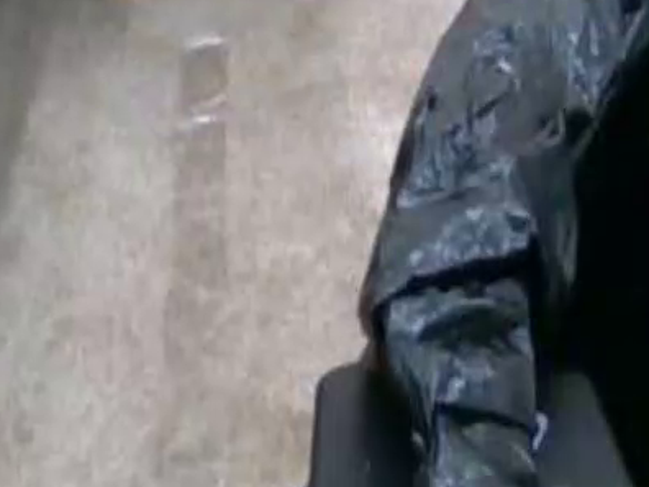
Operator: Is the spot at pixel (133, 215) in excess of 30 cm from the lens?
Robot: Yep
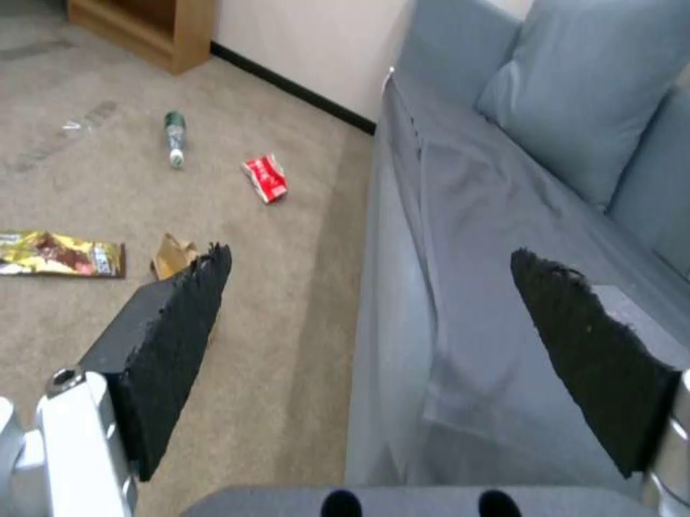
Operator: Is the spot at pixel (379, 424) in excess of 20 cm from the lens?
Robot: Yep
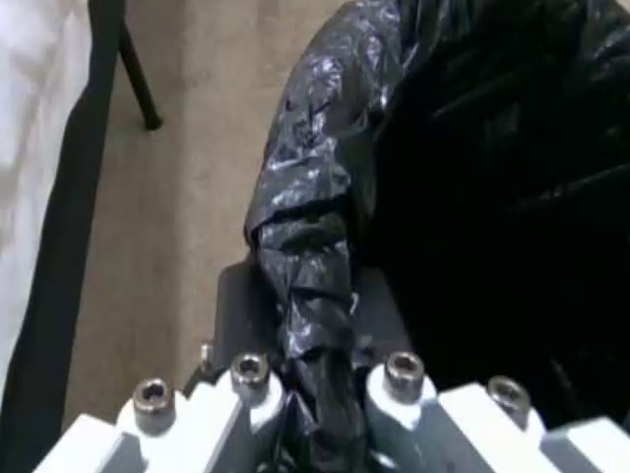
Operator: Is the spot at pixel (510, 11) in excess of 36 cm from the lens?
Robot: Nope
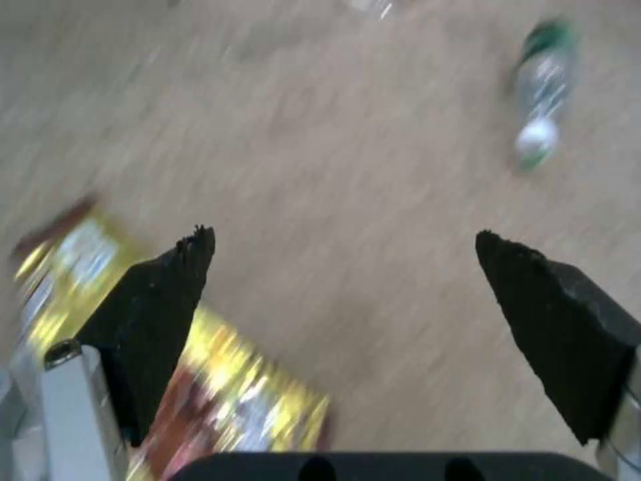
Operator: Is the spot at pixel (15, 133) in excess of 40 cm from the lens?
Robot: Nope
